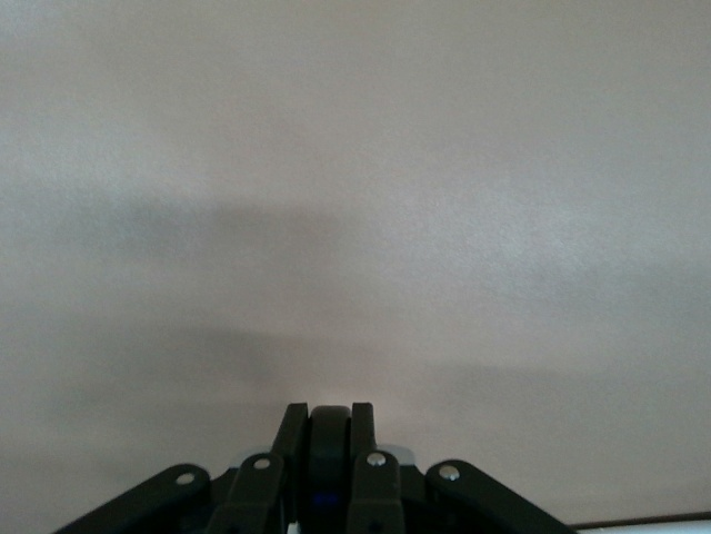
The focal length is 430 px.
Operator: Could you tell me how far apart the point at (9, 207) and the point at (253, 184) really are? (in cm) Round it.
Robot: 14 cm
Operator: which is deeper the point at (361, 422) or the point at (9, 207)
Robot: the point at (9, 207)
Operator: If I'm looking through this camera, how far away is the point at (253, 184)? (in cm) Round it.
Robot: 25 cm
Operator: I want to know how far the point at (139, 466) is from the camera. (in cm) Round it.
Robot: 26 cm
Operator: the depth at the point at (503, 286)? (in cm) Round it.
Robot: 26 cm
